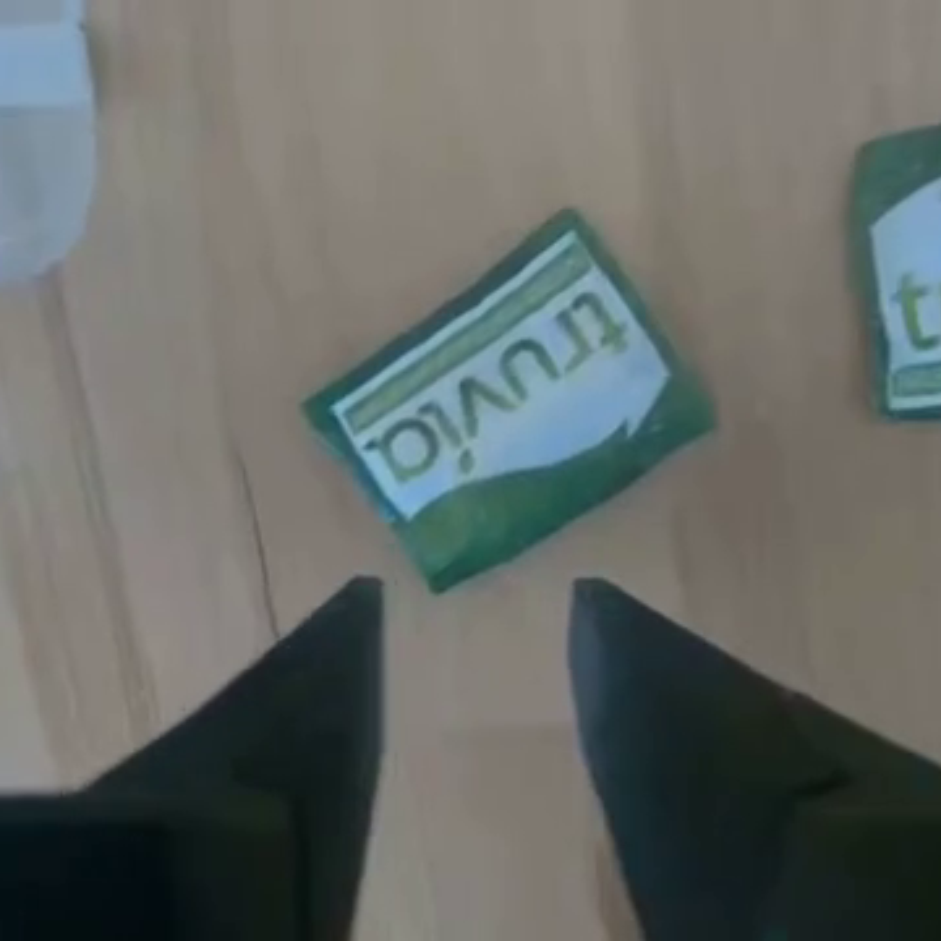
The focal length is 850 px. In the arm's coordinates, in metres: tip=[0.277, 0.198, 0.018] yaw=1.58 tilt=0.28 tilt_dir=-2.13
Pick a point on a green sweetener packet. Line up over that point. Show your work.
Green sweetener packet: pixel (531, 396)
Where the gripper would land: (494, 565)
Gap right in the image: about 0.004 m
Gap up in the image: about 0.026 m
Image right, in the arm's axes = (cos(yaw), sin(yaw)) = (cos(1.58), sin(1.58)) = (-0.009, 1.000)
Image up, in the arm's axes = (-sin(yaw), cos(yaw)) = (-1.000, -0.009)
Move = gap right * image right + gap up * image up = 0.004 * (-0.009, 1.000) + 0.026 * (-1.000, -0.009) = (-0.026, 0.004) m
New position = tip + move = (0.277, 0.198) + (-0.026, 0.004) = (0.251, 0.202) m
Distance to move = sqrt((-0.026)^2 + 0.004^2) = 0.026 m
Lined up before the move (within 0.02 m)? 0.026 >= 0.02, so no
